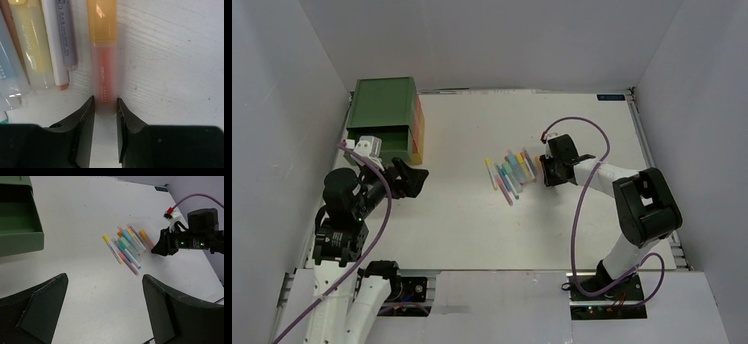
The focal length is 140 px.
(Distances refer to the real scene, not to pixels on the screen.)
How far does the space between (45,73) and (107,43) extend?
6.5 centimetres

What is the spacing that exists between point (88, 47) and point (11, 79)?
0.074 m

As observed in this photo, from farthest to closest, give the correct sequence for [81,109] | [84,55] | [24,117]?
1. [24,117]
2. [84,55]
3. [81,109]

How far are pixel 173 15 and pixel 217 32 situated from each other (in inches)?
1.78

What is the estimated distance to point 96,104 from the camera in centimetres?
13.8

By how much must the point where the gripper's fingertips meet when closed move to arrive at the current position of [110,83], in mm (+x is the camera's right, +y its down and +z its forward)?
(5, -19, -21)

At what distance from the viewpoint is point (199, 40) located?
0.130m

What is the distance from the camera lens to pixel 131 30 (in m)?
0.127

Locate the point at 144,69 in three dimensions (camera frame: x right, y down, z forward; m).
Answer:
(0.032, -0.017, 0.138)

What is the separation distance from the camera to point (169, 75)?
141 mm

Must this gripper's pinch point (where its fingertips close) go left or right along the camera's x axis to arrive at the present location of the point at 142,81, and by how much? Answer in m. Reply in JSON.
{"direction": "right", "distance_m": 0.038}

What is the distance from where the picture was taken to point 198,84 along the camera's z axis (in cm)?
14.3

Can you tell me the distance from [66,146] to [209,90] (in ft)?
0.507

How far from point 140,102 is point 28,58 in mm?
118

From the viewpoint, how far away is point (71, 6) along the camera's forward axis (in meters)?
0.120

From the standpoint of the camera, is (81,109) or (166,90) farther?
(166,90)

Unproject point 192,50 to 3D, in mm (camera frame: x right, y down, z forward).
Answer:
(79, -35, 132)

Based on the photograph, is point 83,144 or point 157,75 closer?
point 83,144

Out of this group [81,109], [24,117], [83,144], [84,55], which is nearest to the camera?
[83,144]

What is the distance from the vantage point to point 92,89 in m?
0.146

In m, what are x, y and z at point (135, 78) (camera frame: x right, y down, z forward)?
(0.024, -0.008, 0.142)

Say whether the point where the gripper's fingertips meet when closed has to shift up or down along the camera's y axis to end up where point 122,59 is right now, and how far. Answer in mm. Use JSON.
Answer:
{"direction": "up", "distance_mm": 43}

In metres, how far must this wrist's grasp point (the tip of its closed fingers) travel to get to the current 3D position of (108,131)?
0.039

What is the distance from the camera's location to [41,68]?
12.7cm

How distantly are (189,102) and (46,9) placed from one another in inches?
6.52

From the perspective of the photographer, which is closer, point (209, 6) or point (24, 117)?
point (209, 6)

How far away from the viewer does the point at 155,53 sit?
5.25 inches
